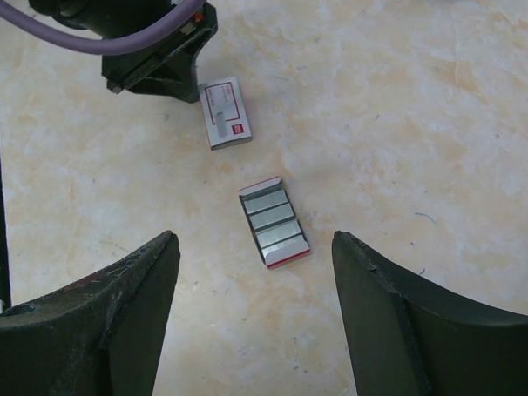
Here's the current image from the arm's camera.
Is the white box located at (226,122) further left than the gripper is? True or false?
True.
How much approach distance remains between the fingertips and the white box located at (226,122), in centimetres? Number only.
19.4
